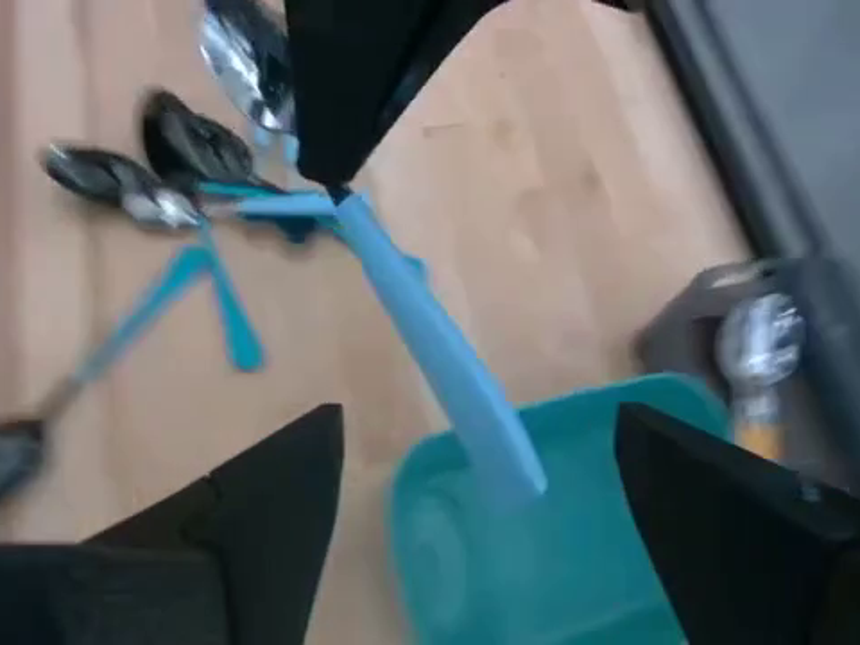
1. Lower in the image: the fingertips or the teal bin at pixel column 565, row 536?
The teal bin at pixel column 565, row 536
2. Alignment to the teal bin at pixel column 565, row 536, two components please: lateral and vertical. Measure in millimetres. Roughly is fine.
79 millimetres right, then 196 millimetres down
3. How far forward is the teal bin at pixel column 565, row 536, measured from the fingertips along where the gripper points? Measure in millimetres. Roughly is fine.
Approx. 199 millimetres
